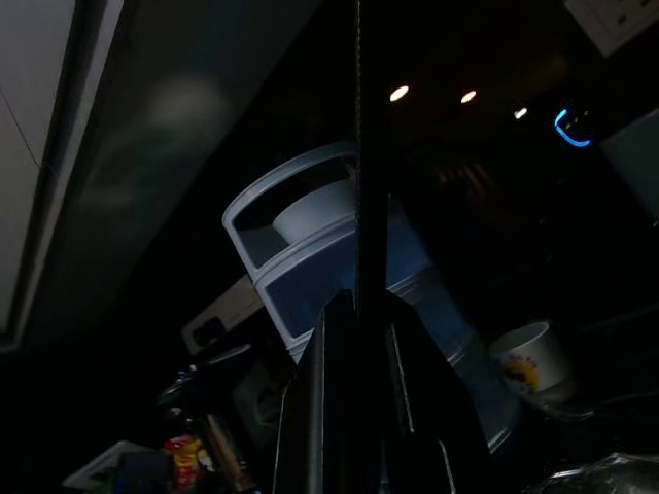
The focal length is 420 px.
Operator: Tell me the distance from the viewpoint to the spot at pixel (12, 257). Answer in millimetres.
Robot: It's about 872 mm away.
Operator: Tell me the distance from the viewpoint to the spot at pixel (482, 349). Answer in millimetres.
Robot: It's about 513 mm away.
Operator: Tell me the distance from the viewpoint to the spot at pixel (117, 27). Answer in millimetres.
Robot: It's about 425 mm away.
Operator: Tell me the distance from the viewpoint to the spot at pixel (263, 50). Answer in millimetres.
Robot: It's about 581 mm away.
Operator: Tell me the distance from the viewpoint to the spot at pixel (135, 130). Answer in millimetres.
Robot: It's about 601 mm away.
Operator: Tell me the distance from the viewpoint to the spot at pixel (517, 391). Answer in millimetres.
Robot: It's about 493 mm away.
